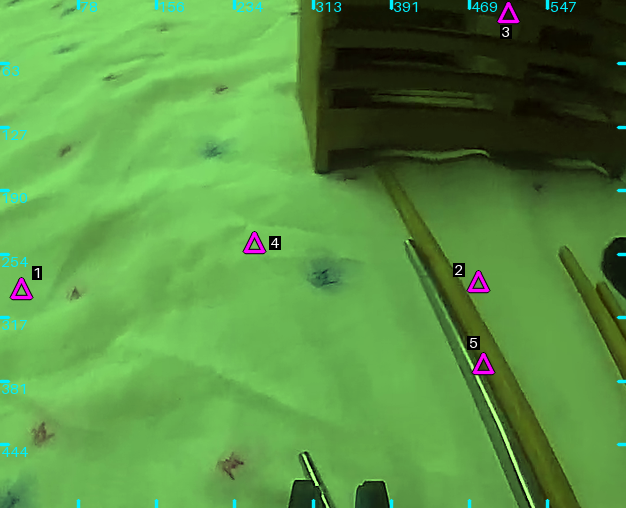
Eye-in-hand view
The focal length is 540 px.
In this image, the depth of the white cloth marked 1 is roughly 14.5 cm.
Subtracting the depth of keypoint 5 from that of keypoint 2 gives 2.2 cm.
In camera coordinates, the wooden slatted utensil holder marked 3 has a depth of 14.8 cm.
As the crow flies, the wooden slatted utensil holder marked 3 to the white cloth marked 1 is 16.6 cm.
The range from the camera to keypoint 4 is 16.0 cm.
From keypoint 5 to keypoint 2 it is 3.0 cm.
